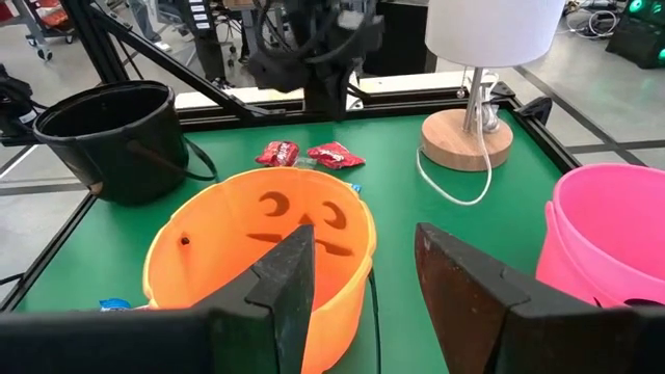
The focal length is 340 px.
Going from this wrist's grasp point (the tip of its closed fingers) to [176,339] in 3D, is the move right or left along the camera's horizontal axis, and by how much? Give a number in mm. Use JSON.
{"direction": "left", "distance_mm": 27}

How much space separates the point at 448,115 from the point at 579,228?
11.13 inches

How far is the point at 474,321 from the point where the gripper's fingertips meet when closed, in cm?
4.4

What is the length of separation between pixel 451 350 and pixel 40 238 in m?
2.144

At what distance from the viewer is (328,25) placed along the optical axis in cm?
37.9

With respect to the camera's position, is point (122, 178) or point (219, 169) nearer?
point (122, 178)

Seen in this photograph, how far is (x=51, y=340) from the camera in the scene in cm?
3.5

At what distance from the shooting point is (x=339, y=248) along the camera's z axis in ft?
1.155

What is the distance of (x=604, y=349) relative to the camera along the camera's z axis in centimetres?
4.3

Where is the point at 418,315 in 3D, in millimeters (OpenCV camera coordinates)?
(90, 133, 346)

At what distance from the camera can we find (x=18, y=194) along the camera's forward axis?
193.1cm

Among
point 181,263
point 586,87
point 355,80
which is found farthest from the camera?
point 586,87

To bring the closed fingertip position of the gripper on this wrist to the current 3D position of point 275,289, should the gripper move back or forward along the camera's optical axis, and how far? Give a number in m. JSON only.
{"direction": "back", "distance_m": 0.045}

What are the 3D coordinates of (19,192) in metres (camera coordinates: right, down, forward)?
(-1.805, 0.043, 1.939)

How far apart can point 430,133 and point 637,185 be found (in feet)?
0.887

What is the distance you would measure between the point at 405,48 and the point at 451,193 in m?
2.092

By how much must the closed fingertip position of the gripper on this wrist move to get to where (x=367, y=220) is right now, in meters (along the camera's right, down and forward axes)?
(0.019, 0.010, 0.162)

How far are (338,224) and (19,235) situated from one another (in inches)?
81.18

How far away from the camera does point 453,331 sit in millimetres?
81

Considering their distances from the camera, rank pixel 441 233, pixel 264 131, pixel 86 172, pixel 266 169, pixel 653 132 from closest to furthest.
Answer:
pixel 441 233
pixel 266 169
pixel 86 172
pixel 264 131
pixel 653 132

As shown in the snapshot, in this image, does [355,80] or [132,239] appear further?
[355,80]

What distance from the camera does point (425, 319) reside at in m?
0.342

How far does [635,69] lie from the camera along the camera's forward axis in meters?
2.620

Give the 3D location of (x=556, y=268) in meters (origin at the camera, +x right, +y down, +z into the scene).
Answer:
(0.208, 0.077, 0.310)

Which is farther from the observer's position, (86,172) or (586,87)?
(586,87)

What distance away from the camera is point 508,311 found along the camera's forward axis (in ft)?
0.199

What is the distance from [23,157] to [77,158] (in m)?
2.517
